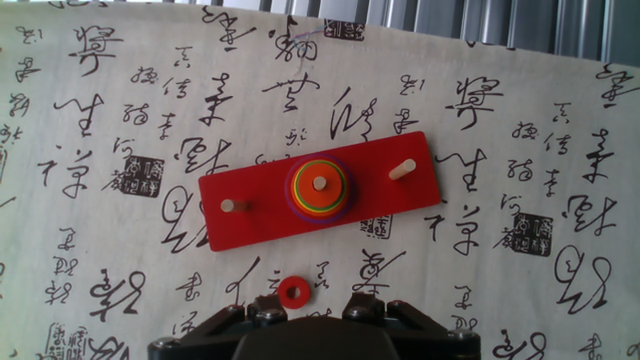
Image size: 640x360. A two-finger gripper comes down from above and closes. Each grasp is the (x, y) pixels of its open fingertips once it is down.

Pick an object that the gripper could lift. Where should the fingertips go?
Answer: [[309, 143], [328, 232]]

